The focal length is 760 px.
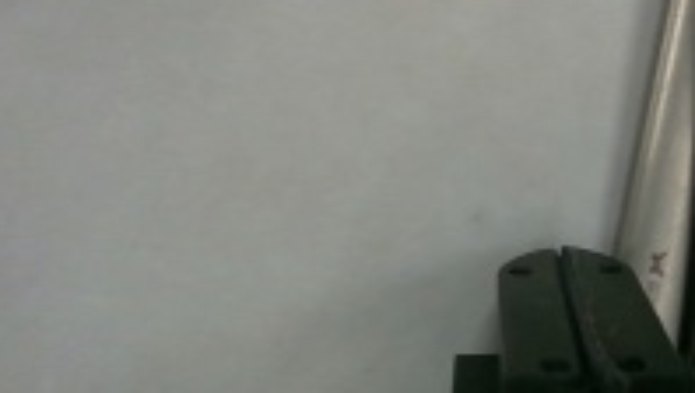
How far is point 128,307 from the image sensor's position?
10.6 centimetres

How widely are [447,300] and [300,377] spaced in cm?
2.3

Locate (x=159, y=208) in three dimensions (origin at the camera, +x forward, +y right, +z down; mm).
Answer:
(106, -24, 2)

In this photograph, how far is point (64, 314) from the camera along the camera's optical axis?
0.348 ft

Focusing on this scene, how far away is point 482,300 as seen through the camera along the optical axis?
10.4cm

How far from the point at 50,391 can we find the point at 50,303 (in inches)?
0.45

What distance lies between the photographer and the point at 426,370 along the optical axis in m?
0.10

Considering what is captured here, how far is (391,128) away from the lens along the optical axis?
0.11 m

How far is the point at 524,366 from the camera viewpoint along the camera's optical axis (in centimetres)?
7.1

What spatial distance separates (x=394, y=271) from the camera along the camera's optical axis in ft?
0.34

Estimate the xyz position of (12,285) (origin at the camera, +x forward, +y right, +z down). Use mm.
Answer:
(106, -42, 12)

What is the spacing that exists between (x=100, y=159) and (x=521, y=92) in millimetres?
57

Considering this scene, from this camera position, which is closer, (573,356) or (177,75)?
(573,356)

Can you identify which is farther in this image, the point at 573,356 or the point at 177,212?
the point at 177,212

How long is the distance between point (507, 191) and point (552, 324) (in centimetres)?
3.1

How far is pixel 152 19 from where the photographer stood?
0.354 ft

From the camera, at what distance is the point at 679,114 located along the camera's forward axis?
91 mm

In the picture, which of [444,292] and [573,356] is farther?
[444,292]

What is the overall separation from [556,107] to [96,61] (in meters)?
0.06

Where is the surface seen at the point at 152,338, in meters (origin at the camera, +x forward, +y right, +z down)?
(0.105, -0.025, 0.019)
